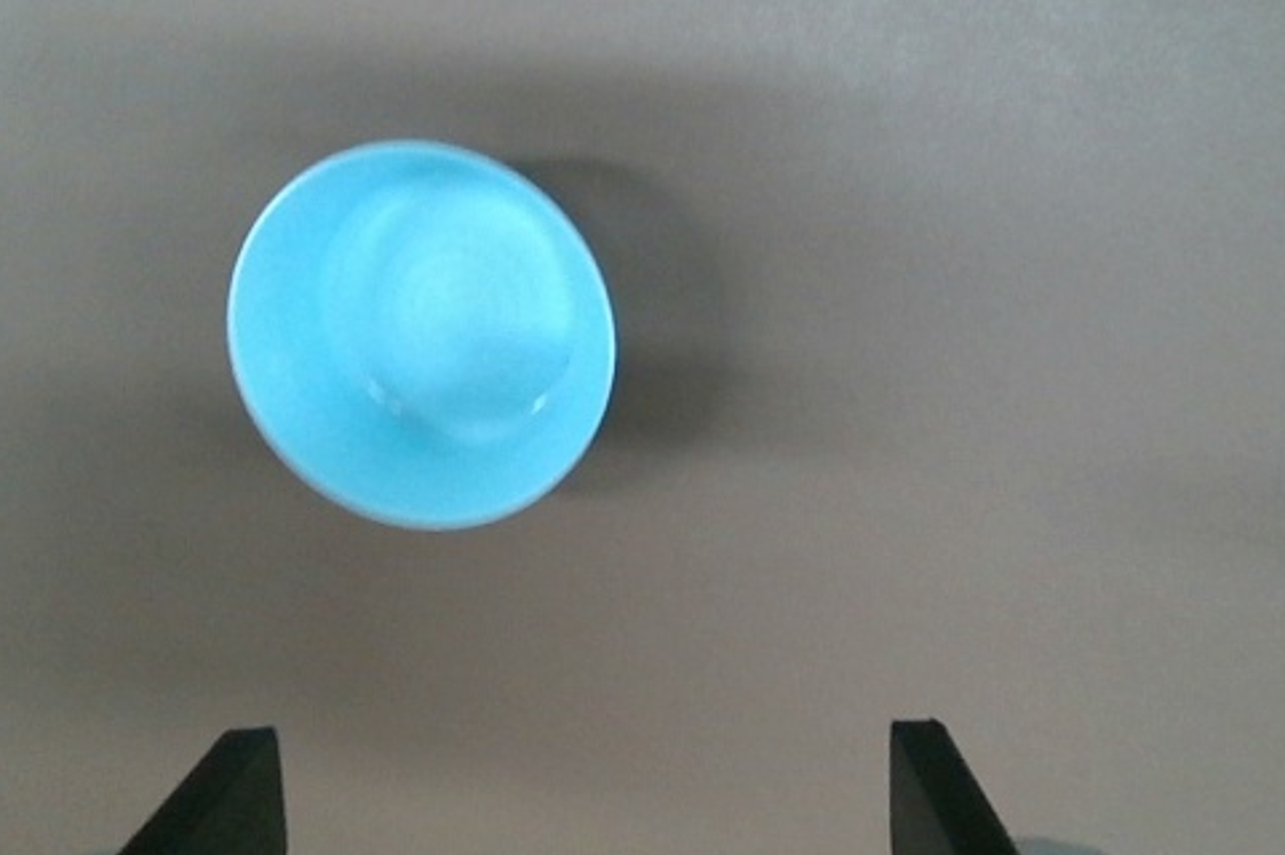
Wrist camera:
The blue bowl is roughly 12 cm across.
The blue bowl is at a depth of 36 cm.
